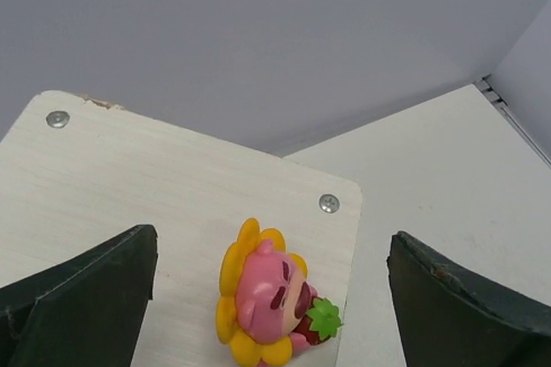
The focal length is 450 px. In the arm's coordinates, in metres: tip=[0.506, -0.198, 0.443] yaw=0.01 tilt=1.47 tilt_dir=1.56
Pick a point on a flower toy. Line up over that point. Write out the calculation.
Flower toy: pixel (271, 315)
Spot straight below the gripper: (262, 264)
Error right in the picture ≈ 0.006 m
Error up in the picture ≈ -0.017 m
Picture right, in the arm's axes = (cos(yaw), sin(yaw)) = (cos(0.01), sin(0.01)) = (1.000, 0.010)
Picture up, in the arm's axes = (-sin(yaw), cos(yaw)) = (-0.010, 1.000)
Move = error right × picture right + error up × picture up = 0.006 × (1.000, 0.010) + (-0.017) × (-0.010, 1.000) = (0.006, -0.017) m
Target = tip + move = (0.506, -0.198) + (0.006, -0.017) = (0.512, -0.215) m
Length of the move = √(0.006² + (-0.017)²) = 0.018 m
Lined up to begin with (within 0.02 m)? 0.018 < 0.02, so yes
